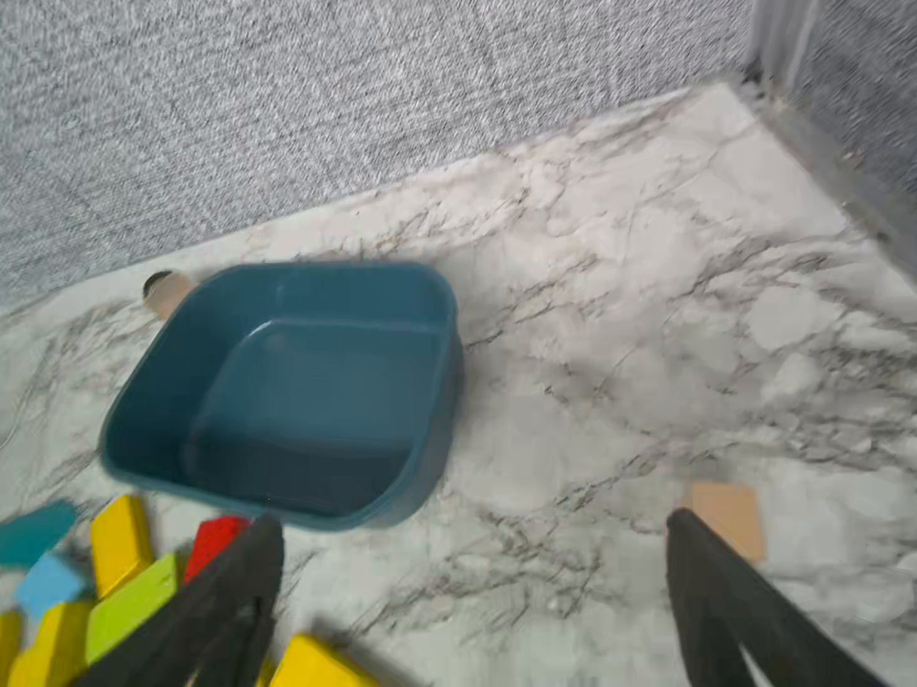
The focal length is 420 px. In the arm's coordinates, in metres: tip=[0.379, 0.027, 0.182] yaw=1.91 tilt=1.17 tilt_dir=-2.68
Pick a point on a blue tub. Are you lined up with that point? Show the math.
Blue tub: pixel (149, 390)
Going straight down, the gripper lands at: (561, 617)
Gap right in the picture ≈ -0.289 m
Gap up in the picture ≈ 0.130 m
Picture right, in the arm's axes = (cos(yaw), sin(yaw)) = (cos(1.91), sin(1.91)) = (-0.333, 0.943)
Picture up, in the arm's axes = (-sin(yaw), cos(yaw)) = (-0.943, -0.333)
Move = gap right × picture right + gap up × picture up = -0.289 × (-0.333, 0.943) + 0.130 × (-0.943, -0.333) = (-0.026, -0.316) m
Target = tip + move = (0.379, 0.027) + (-0.026, -0.316) = (0.353, -0.289) m
Distance to move = √((-0.026)² + (-0.316)²) = 0.317 m
Lined up (within 0.02 m)? 0.317 ≥ 0.02, so no
